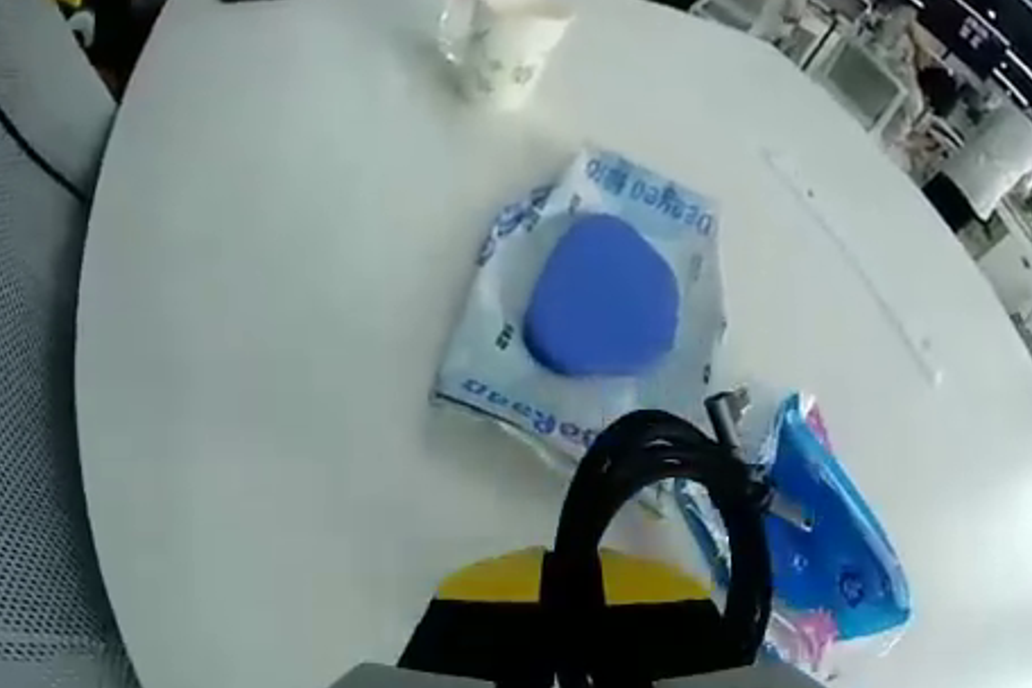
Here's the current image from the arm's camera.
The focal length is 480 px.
Can you measure the paper cup at 517,26 to the blue-and-white plastic bag at 487,376? No need to be exact. Tell me briefly.
Close to 22 cm.
camera to the blue-and-white plastic bag at 487,376 distance pls
No need to be exact. Answer in a sentence.
The depth is 19 cm.
narrower than 6 cm, the blue-and-white plastic bag at 487,376? Answer yes or no.
No
